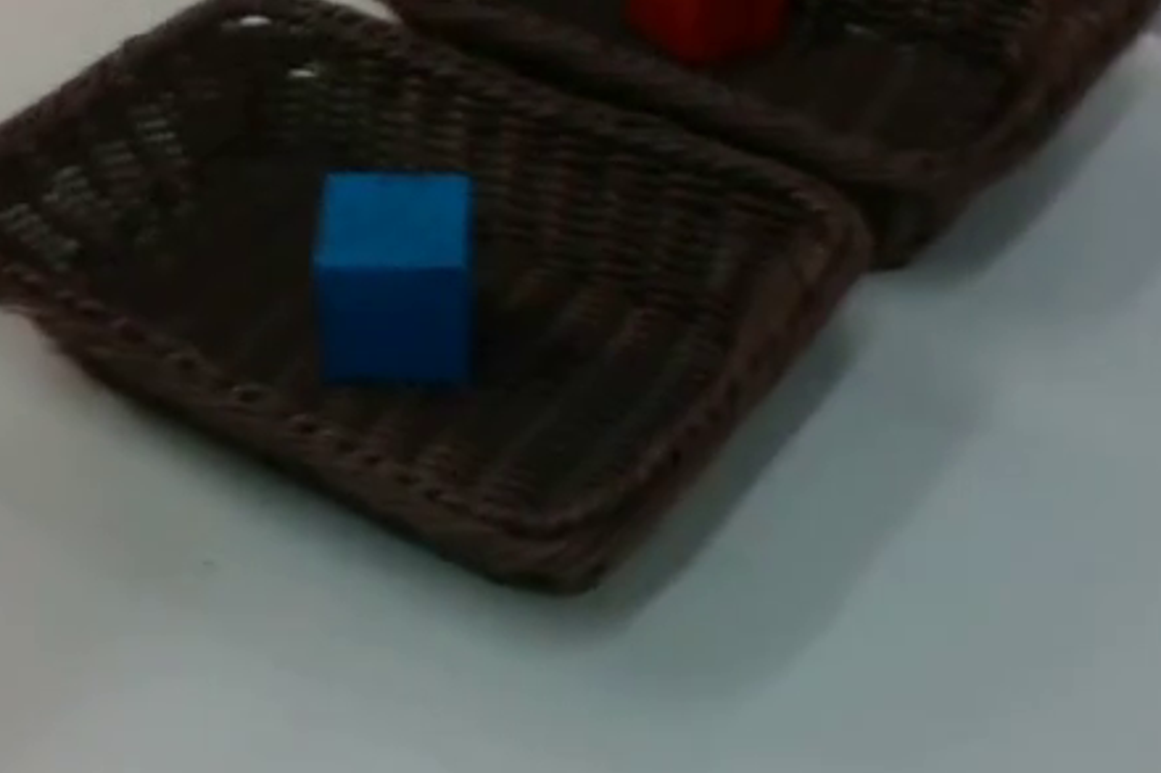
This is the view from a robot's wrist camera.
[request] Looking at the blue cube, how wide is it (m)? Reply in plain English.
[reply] The real-world width of the blue cube is close to 0.05 m.
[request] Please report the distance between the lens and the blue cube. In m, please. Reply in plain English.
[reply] In camera coordinates, the blue cube has a depth of 0.52 m.
